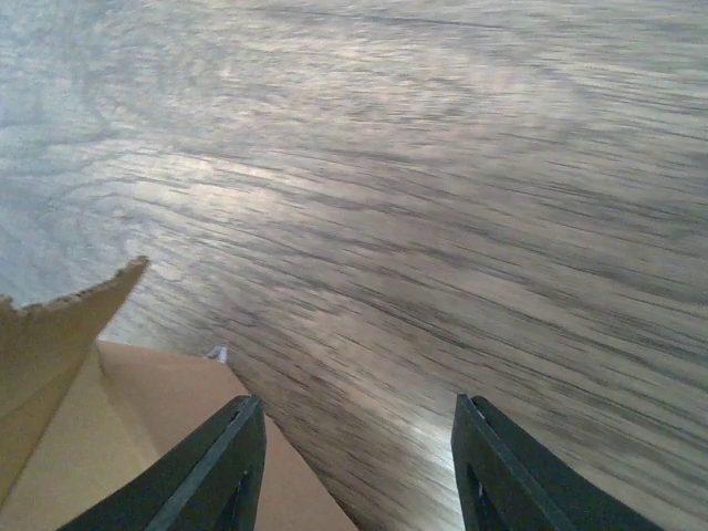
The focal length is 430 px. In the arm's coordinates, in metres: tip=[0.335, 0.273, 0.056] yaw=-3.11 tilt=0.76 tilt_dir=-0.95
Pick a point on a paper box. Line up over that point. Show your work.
Paper box: at (92, 409)
Spot straight below the gripper: (423, 400)
Error right in the picture ≈ -0.084 m
Error up in the picture ≈ -0.003 m
Picture right, in the arm's axes = (cos(yaw), sin(yaw)) = (cos(-3.11), sin(-3.11)) = (-1.000, -0.032)
Picture up, in the arm's axes = (-sin(yaw), cos(yaw)) = (0.032, -1.000)
Move = error right * picture right + error up * picture up = -0.084 * (-1.000, -0.032) + (-0.003) * (0.032, -1.000) = (0.084, 0.006) m
Target = tip + move = (0.335, 0.273) + (0.084, 0.006) = (0.419, 0.279) m
Length of the move = sqrt(0.084^2 + 0.006^2) = 0.084 m
Lined up before moving (within 0.02 m)? 0.084 >= 0.02, so no
